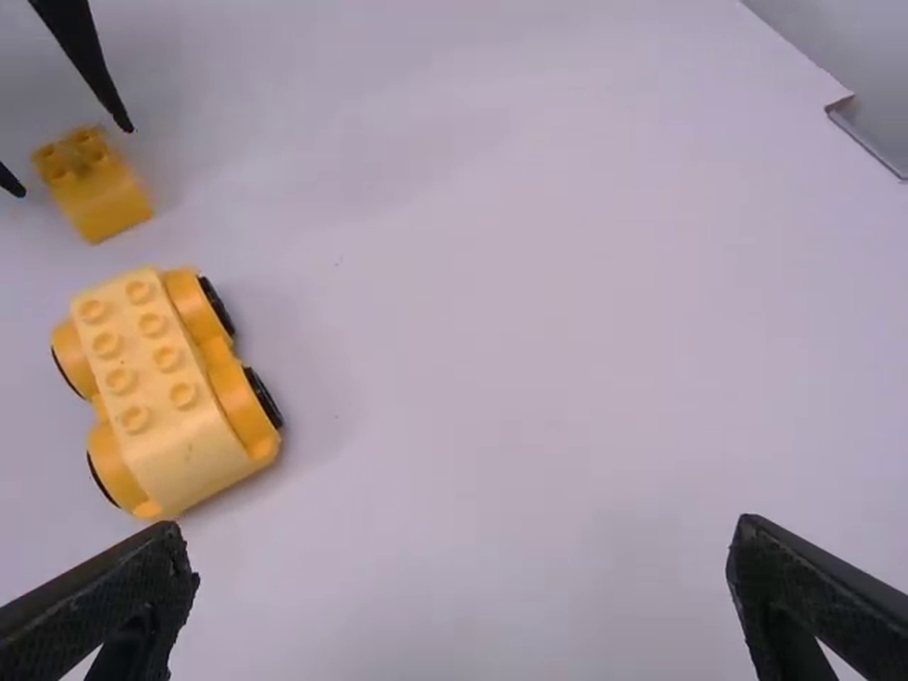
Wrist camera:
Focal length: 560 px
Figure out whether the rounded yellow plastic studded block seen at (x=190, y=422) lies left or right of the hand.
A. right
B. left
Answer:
B. left
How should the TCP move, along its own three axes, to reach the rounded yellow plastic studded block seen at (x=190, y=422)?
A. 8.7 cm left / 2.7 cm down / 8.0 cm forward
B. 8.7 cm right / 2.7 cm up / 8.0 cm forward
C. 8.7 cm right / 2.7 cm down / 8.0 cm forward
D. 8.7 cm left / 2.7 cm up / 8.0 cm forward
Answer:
A. 8.7 cm left / 2.7 cm down / 8.0 cm forward
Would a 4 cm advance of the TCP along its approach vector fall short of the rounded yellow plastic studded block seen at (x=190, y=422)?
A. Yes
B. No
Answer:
A. Yes
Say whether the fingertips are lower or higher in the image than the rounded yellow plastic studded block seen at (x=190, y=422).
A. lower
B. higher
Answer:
A. lower
